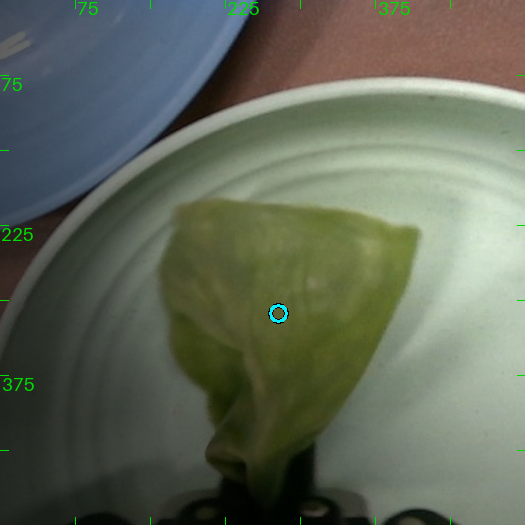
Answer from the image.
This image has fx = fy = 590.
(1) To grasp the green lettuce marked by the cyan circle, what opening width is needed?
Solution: ~0.049 m
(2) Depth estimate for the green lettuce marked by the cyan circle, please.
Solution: ~0.126 m
